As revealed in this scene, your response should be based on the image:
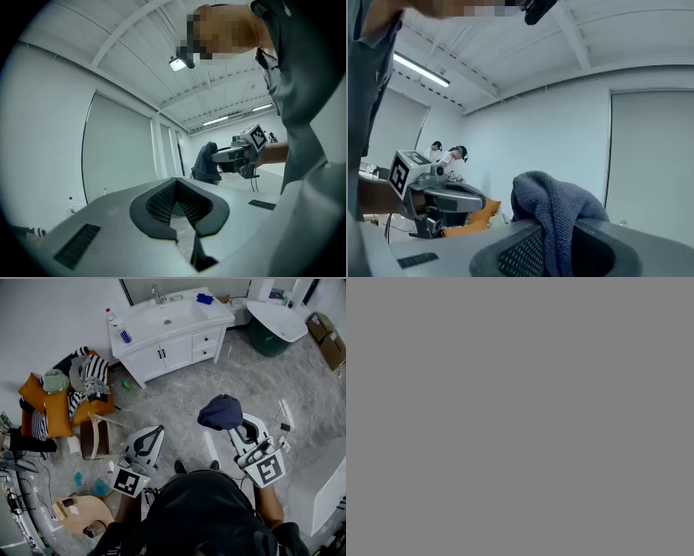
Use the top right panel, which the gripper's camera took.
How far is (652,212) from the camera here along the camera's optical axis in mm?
699

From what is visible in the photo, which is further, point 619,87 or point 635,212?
point 619,87

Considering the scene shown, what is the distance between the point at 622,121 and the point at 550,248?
5.305 ft

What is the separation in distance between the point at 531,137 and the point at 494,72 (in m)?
1.44

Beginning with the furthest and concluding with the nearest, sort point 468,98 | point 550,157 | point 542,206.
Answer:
point 468,98 > point 550,157 > point 542,206

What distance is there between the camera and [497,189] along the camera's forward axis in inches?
87.10

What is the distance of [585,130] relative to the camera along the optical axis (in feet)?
4.59

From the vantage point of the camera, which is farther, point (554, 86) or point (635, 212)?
point (554, 86)

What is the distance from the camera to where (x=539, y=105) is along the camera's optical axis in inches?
83.04

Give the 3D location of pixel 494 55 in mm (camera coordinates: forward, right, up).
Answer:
(1998, -481, 1308)

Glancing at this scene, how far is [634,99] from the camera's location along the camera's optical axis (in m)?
1.16

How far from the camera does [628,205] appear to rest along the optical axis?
898 millimetres

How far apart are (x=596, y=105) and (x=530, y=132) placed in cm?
104.7

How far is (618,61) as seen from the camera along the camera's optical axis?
1128mm

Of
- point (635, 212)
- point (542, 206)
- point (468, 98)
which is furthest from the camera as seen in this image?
point (468, 98)

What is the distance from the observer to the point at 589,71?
146.0 cm

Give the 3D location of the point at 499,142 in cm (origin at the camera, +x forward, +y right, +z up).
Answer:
(259.9, -41.8, -7.3)

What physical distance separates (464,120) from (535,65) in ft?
10.46

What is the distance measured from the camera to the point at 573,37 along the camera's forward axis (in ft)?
3.79

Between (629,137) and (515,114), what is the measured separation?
1912mm

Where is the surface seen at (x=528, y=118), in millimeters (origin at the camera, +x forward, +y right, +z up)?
(2189, 122, 338)

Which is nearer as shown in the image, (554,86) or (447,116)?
(554,86)

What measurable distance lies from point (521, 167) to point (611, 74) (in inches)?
71.04
